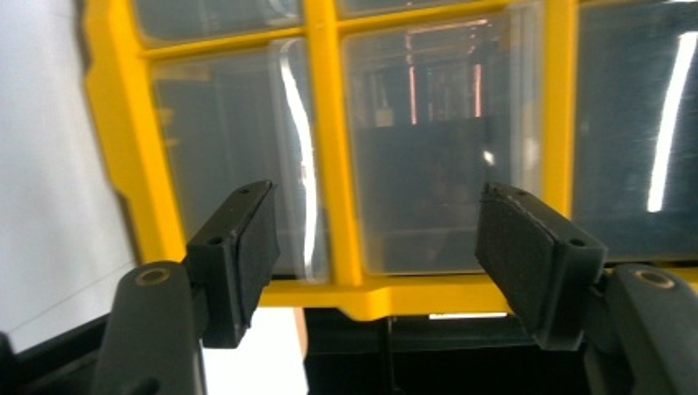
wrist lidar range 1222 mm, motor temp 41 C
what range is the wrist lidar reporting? The wrist lidar is reporting 1222 mm.
Along the viewing direction, how far away is the point at <660, 96>? Measure in millimeters. Roughly 144 millimetres.
What's the depth to the point at <362, 339>? Measure in millimeters. Roughly 1304 millimetres.
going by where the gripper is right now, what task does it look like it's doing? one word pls Reaching
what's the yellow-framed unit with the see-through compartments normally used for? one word Storage
Can you tell how far the yellow divider near <330, 130> is from the camera? Measure in millimeters. Roughly 158 millimetres.
Does the point at <272, 246> lie beyond 60 millimetres of the camera? Answer yes or no. Yes.
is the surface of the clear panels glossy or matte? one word Glossy
